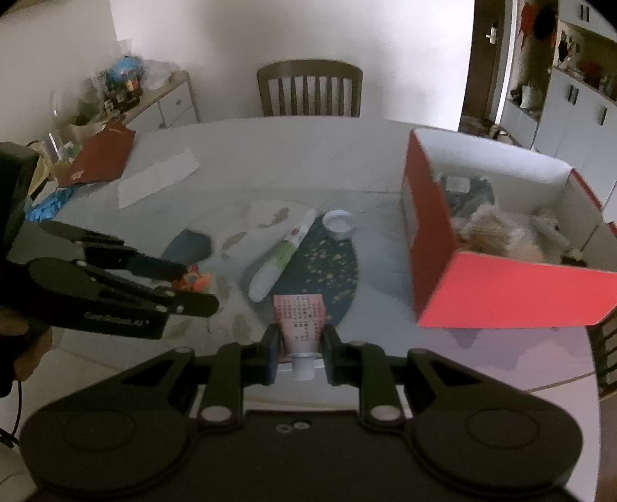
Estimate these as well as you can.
<question>Estimate the camera's range to the point at 167,249. Reply in plain English.</question>
<answer>Its depth is about 354mm.</answer>
<question>Any idea how far the point at 96,294 is from the point at 147,424? Reply in plain English.</question>
<answer>Roughly 105mm.</answer>
<question>If I'm looking through this camera, how far away is the point at 392,105? Reply in plain English.</question>
<answer>The depth is 1151mm.</answer>
<question>Range to the point at 96,294? Reply in plain English.</question>
<answer>I'd estimate 120mm.</answer>
<question>How far from the camera would you say the point at 147,424 is? Reply in plain English.</question>
<answer>47mm from the camera.</answer>
<question>Depth of the point at 290,64 minus depth of the point at 499,163? Reply in plain English.</question>
<answer>Roughly 707mm.</answer>
<question>please estimate depth for the point at 456,254
Reply in plain English.</question>
<answer>About 181mm.</answer>
<question>Roughly how far is the point at 392,105 from the point at 499,163 in the actual scene? Reply in plain English.</question>
<answer>It comes to 1046mm.</answer>
